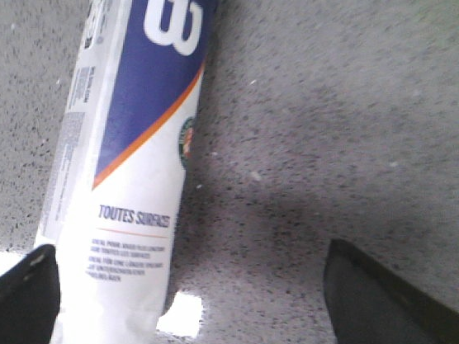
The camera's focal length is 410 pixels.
- approach-axis distance from fingertips to the can: 8.5 cm
- end effector lateral offset to the can: Left 4.1 cm
